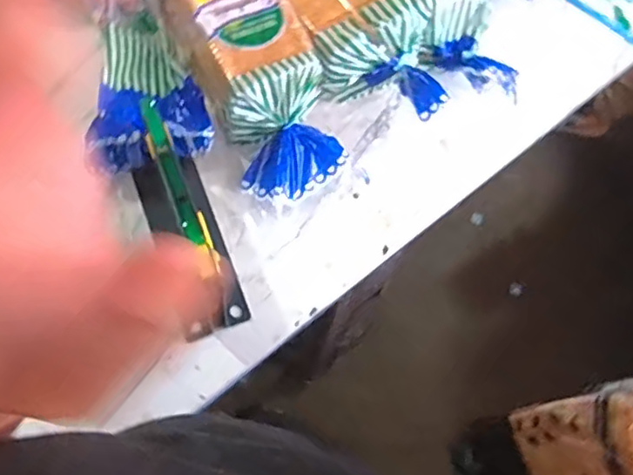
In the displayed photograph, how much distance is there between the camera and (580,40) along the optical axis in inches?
33.44

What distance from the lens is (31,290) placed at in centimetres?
11.3

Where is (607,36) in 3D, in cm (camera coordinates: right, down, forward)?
(40.3, -27.9, 85.3)

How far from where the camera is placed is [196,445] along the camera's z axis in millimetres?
310

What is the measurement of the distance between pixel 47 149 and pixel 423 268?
0.94 metres

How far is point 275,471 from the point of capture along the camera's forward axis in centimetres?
31.4

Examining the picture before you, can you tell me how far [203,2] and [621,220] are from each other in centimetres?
131.3

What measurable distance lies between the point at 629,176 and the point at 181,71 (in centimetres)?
128.8

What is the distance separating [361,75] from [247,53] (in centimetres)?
14.2

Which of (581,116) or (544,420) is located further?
(581,116)

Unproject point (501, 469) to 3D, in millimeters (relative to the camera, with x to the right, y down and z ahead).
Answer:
(148, 186, 486)

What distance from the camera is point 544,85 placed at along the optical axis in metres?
0.82

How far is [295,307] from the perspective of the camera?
0.65 meters

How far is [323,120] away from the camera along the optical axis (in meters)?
0.74

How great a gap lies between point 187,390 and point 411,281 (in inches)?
35.97

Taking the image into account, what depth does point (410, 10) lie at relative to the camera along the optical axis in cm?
68.5

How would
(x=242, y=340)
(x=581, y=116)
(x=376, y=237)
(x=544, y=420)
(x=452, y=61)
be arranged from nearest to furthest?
1. (x=544, y=420)
2. (x=242, y=340)
3. (x=376, y=237)
4. (x=452, y=61)
5. (x=581, y=116)

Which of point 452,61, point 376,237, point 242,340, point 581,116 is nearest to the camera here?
point 242,340

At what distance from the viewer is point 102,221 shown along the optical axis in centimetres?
67.4

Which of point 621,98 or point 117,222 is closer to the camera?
point 117,222

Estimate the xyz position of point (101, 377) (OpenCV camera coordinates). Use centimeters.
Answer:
(-4.5, 2.9, 12.3)

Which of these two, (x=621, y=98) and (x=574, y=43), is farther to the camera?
(x=621, y=98)

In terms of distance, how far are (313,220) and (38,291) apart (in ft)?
1.90
